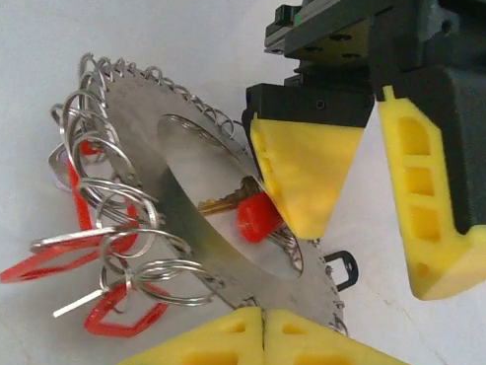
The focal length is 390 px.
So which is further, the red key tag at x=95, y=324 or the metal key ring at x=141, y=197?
the red key tag
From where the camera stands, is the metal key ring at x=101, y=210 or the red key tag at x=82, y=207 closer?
the metal key ring
